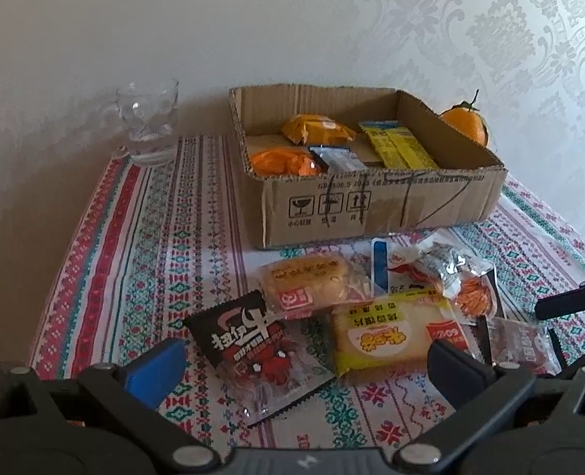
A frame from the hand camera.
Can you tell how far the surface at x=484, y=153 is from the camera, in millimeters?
369 mm
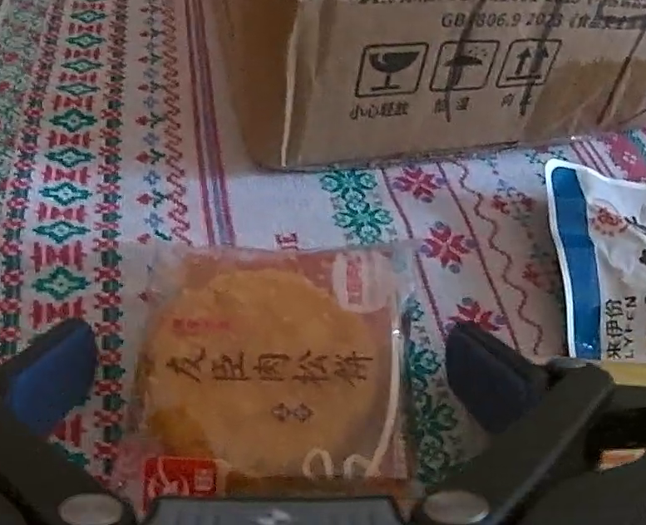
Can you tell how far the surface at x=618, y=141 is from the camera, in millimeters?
239 mm
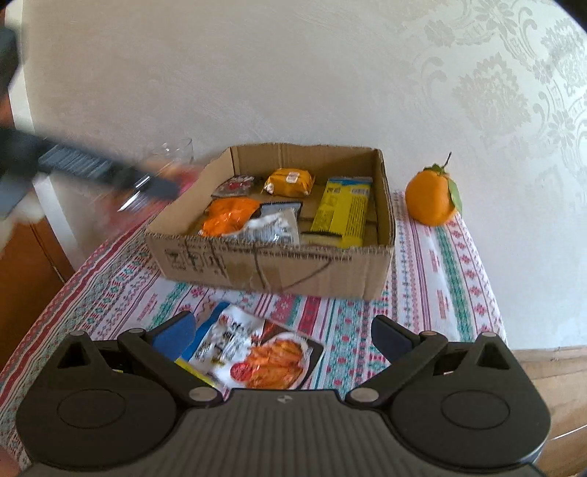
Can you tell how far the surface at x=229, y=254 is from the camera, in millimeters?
249 mm
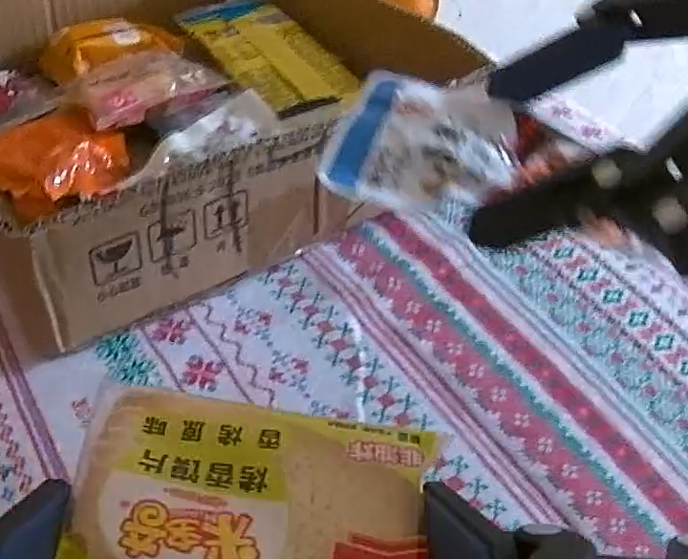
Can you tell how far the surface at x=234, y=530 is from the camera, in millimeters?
134 mm
